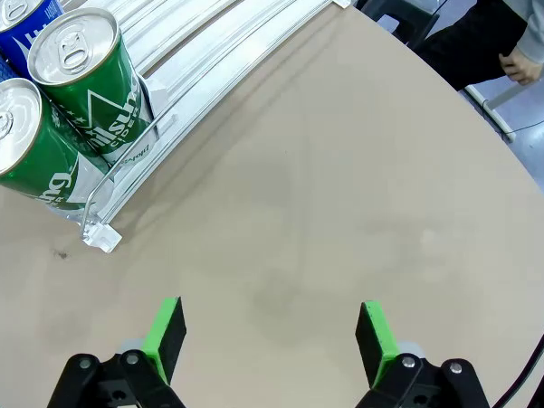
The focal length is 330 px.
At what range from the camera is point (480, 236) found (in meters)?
0.31

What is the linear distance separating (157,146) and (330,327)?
21.5cm

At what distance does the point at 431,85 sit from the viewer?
337 millimetres

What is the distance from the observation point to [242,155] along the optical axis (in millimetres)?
280

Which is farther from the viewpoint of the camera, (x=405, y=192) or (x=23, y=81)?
(x=405, y=192)

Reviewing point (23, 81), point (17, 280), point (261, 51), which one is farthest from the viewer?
point (261, 51)

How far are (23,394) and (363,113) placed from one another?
1.436ft

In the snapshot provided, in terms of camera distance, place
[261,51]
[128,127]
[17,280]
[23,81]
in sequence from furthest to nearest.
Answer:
[261,51]
[17,280]
[128,127]
[23,81]

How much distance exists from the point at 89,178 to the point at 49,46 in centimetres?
9.3

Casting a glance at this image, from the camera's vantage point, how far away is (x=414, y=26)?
1.11 meters

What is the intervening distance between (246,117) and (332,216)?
0.386 feet

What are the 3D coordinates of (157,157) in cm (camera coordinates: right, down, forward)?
(-9.6, -3.9, 26.0)

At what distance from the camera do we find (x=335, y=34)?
324mm

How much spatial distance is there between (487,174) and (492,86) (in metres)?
1.81

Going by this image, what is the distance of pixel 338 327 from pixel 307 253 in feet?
0.24

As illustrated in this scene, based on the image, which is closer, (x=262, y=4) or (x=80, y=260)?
(x=80, y=260)

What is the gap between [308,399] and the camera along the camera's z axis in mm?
251

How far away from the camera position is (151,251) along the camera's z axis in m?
0.25

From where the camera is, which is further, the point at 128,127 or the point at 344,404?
the point at 344,404

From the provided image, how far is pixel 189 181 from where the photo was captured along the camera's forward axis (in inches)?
10.55

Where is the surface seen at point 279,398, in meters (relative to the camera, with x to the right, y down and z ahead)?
(0.007, 0.168, 0.247)

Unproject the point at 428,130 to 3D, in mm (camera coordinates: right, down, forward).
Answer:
(171, -81, 322)

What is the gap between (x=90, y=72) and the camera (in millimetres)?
129
